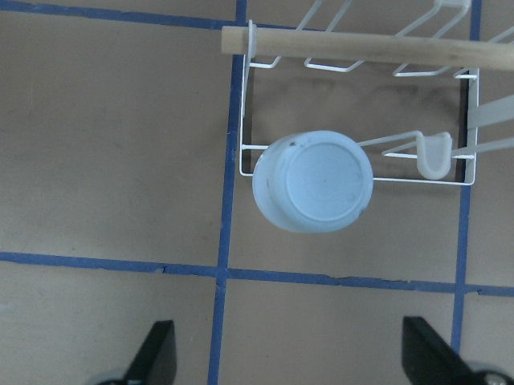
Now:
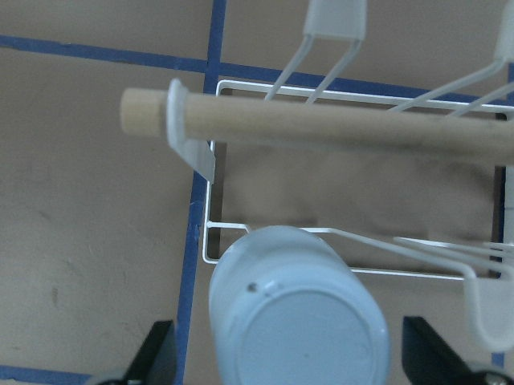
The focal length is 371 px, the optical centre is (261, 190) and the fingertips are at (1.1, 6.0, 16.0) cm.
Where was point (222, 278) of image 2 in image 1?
[270, 151]
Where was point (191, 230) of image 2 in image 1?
[229, 153]
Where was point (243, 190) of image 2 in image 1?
[267, 121]
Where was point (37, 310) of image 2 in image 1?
[116, 216]
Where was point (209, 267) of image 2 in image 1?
[244, 179]
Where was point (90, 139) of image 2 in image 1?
[148, 85]
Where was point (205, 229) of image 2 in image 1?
[240, 150]
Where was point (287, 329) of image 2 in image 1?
[313, 165]
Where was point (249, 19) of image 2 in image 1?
out of view
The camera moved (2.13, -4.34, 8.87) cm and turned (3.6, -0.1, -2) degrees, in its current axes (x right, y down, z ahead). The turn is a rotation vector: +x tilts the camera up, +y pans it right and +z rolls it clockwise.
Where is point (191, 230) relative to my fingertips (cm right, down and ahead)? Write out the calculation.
Match in image 1: (229, 153)
Lens distortion: small
With the camera's turn undone = (229, 153) rotated by (-3.6, 0.1, 2) degrees = (231, 175)
Parallax in y = 175 - 230 = -55 px
Pixels from centre = 175 - 190 = -15 px
Depth = (focal length * move down - pixels from centre * move ahead) / parallax = (371 * (-4.34) - (-15) * 8.87) / (-55) = (-1610.14 - (-133.05)) / (-55) = -1477.09 / (-55) = 26.9 cm
Right of the camera = (x - centre x) * depth / focal length = (191 - 261) * 26.9 / 371 = -5.1 cm
Down from the camera = (y - centre y) * depth / focal length = (230 - 190) * 26.9 / 371 = 2.9 cm
From the fingertips = (right, down, depth) - fingertips = (-5.1, 2.9, 26.9) - (1.1, 6.0, 16.0) = (-6.2, -3.1, 10.9) cm
Between the fingers? no
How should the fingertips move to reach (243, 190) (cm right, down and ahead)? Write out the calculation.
Match in image 1: (267, 121)
Lens distortion: small
With the camera's turn undone = (267, 121) rotated by (-3.6, 0.1, 2) degrees = (270, 145)
Parallax in y = 145 - 190 = -45 px
Pixels from centre = 145 - 190 = -45 px
Depth = (focal length * move down - pixels from centre * move ahead) / parallax = (371 * (-4.34) - (-45) * 8.87) / (-45) = (-1610.14 - (-399.15)) / (-45) = -1210.99 / (-45) = 26.9 cm
Right of the camera = (x - centre x) * depth / focal length = (243 - 261) * 26.9 / 371 = -1.3 cm
Down from the camera = (y - centre y) * depth / focal length = (190 - 190) * 26.9 / 371 = 0.0 cm
From the fingertips = (right, down, depth) - fingertips = (-1.3, 0.0, 26.9) - (1.1, 6.0, 16.0) = (-2.4, -6.0, 10.9) cm
Between the fingers? no
